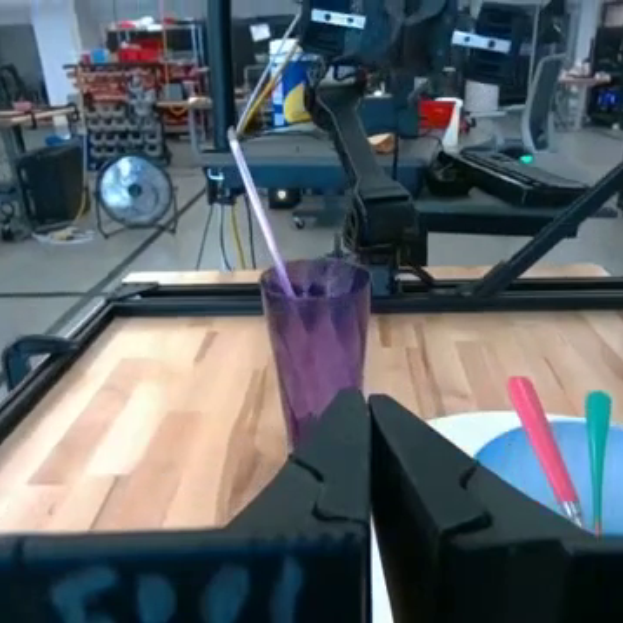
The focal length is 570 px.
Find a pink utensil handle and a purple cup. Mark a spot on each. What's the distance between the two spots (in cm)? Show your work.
Pink utensil handle: pixel (522, 394), depth ~ 40.9 cm
Purple cup: pixel (319, 319), depth ~ 41.6 cm
Difference in the image plane ~ 15.8 cm
Depth difference = 41.6 - 40.9 = 0.7 cm
Total distance = sqrt(difference in the image plane**2 + depth difference**2) = sqrt(15.8**2 + 0.7**2) = 15.8 cm
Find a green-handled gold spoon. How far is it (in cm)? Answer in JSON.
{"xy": [597, 408], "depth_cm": 39.6}
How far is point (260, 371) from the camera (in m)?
0.625
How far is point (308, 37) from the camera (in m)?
0.493
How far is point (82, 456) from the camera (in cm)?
49.9
